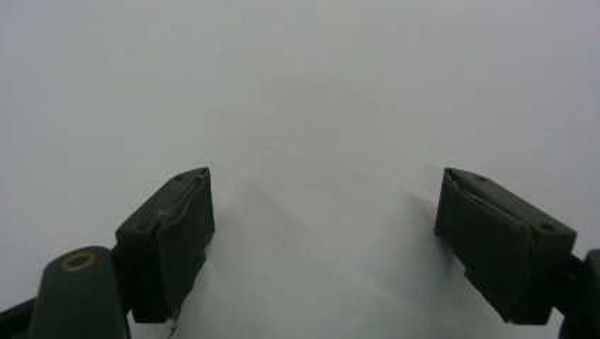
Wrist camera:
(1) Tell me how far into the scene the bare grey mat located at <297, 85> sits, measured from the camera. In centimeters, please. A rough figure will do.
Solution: ~14 cm
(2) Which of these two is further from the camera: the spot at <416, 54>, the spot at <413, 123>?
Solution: The spot at <416, 54>
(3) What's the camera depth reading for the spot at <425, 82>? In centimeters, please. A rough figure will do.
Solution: ~14 cm
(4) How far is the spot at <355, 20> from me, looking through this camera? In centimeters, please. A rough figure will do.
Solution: ~16 cm
